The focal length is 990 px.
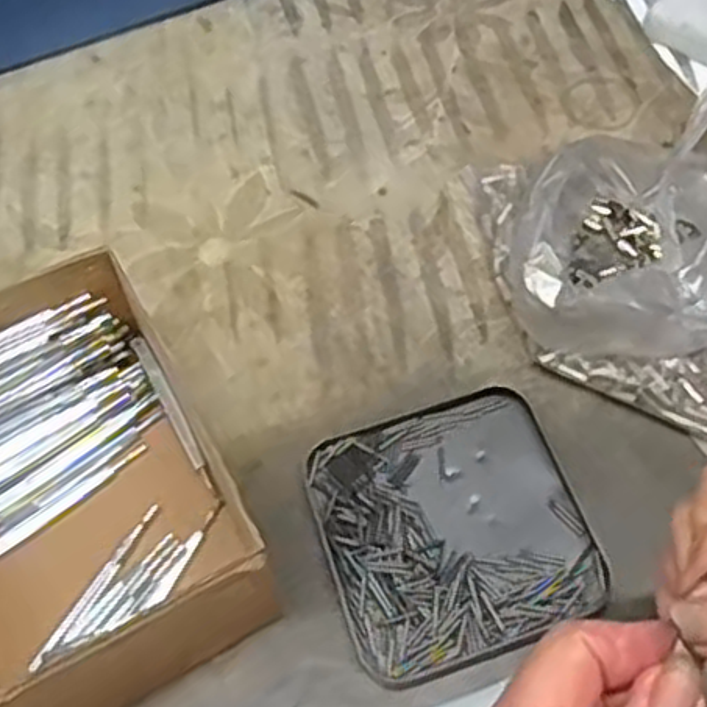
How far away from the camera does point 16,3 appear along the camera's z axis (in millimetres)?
501

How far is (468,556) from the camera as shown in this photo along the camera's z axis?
0.401 metres

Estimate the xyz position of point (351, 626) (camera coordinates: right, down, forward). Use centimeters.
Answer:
(-0.1, 10.2, 38.7)

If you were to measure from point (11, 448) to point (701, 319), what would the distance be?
288 mm

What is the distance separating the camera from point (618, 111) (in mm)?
516

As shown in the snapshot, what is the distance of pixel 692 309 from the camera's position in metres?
0.405

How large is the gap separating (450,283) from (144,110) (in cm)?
19.7

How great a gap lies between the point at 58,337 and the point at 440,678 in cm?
20.1

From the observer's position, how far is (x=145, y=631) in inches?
13.06

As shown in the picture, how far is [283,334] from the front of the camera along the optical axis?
45.8 cm

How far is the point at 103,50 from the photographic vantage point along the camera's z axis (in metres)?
0.547

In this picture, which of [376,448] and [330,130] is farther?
[330,130]

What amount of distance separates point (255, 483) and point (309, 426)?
1.34 inches

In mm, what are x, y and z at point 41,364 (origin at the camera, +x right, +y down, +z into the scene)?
(-129, 4, 412)

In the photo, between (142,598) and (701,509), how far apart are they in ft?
0.697

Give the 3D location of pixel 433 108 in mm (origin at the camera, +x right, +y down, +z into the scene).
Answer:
(43, -133, 522)

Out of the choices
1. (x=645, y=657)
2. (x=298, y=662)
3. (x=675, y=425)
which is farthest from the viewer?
(x=675, y=425)

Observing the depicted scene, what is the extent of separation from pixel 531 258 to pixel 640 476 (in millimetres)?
101

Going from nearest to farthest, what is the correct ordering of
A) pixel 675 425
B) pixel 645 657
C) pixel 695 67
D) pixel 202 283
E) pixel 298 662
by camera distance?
pixel 645 657, pixel 298 662, pixel 675 425, pixel 202 283, pixel 695 67

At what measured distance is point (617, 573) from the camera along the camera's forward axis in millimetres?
395

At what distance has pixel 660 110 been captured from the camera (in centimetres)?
51.5

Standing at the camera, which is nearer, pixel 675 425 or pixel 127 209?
pixel 675 425
